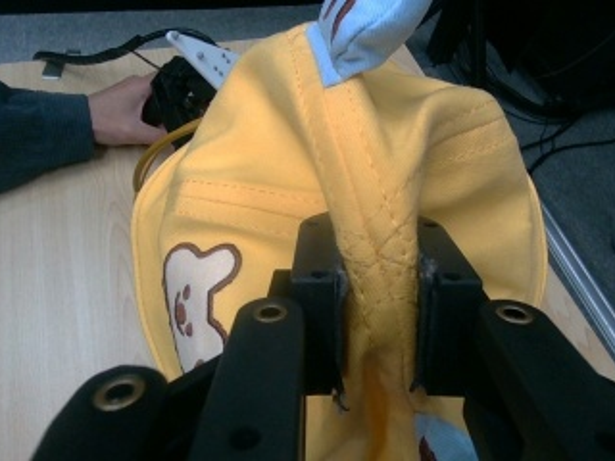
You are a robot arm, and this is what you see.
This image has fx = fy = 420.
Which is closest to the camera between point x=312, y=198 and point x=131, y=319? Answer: Point x=312, y=198 sits closer.
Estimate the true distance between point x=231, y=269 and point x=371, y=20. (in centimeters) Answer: It comes to 7.0 cm.
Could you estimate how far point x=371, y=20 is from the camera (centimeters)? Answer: About 8.4 cm.
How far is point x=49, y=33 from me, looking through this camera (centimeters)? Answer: Looks like 134.6 cm.
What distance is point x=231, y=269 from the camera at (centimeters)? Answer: Roughly 11.4 cm from the viewpoint.
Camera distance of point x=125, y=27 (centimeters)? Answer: It's 141.3 cm away.
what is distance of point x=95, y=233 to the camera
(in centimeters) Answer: Maybe 45.2 cm.
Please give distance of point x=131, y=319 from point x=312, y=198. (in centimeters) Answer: Roughly 35.3 cm in a straight line.
